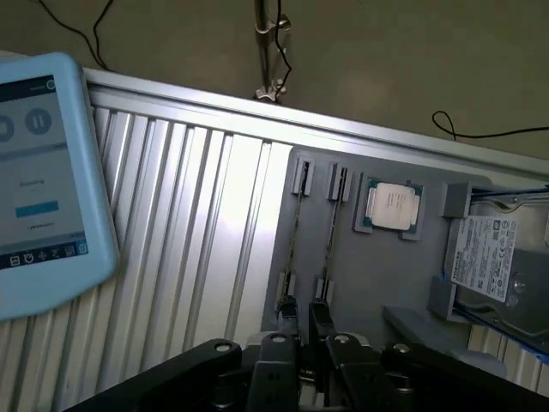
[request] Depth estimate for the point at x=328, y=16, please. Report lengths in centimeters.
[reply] 118.9 cm.
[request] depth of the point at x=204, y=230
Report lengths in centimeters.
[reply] 33.9 cm.
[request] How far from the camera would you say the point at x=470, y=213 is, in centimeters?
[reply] 29.9 cm.
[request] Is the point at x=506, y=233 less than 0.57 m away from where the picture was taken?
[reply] Yes.
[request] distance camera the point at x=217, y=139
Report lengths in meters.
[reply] 0.340 m.
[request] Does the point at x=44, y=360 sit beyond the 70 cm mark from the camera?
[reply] No.
